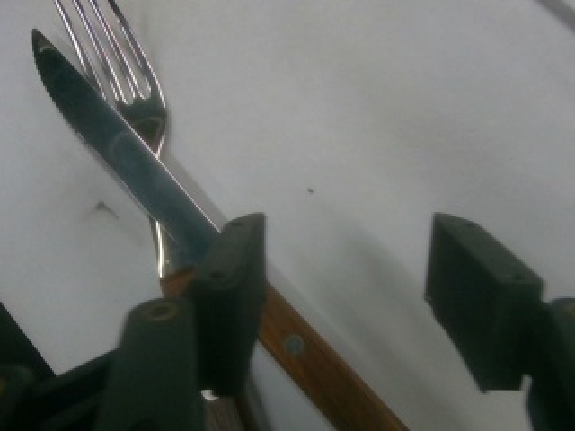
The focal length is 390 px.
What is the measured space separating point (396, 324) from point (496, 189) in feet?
0.197

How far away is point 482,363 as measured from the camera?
73 mm

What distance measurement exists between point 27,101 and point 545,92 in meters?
0.195

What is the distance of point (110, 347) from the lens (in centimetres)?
13.5

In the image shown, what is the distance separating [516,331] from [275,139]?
10.2 centimetres

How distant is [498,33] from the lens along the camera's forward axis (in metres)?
0.145

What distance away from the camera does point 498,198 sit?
134 mm

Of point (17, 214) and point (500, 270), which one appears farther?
point (17, 214)

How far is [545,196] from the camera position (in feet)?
0.437

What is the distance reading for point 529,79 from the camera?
0.141m

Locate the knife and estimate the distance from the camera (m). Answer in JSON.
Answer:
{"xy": [139, 184], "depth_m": 0.140}

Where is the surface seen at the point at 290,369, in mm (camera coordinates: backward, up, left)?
(-129, -51, -1)

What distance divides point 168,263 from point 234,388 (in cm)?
7.0

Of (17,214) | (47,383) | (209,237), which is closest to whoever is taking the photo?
(47,383)

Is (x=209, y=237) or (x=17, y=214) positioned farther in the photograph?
(x=17, y=214)

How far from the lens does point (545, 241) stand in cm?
13.1

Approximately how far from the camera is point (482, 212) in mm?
134

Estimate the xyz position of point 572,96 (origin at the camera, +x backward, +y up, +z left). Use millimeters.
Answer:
(-139, 45, -107)
